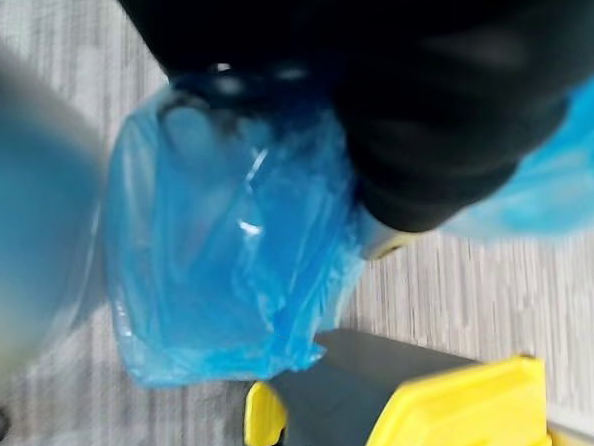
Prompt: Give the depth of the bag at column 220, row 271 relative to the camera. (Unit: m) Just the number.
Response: 0.08

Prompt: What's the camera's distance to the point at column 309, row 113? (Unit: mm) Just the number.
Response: 76

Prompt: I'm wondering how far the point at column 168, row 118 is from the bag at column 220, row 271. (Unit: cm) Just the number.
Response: 4

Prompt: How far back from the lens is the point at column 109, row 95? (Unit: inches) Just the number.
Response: 21

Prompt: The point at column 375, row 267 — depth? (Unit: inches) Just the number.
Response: 33

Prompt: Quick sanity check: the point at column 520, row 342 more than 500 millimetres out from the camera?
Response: yes

